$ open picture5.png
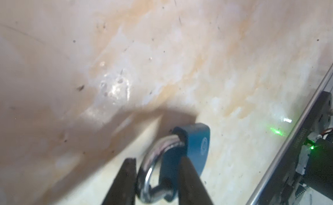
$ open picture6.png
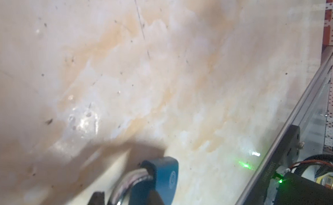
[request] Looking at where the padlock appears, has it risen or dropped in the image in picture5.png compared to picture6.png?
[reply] risen
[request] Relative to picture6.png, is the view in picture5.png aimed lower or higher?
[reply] lower
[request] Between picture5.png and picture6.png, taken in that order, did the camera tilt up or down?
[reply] up
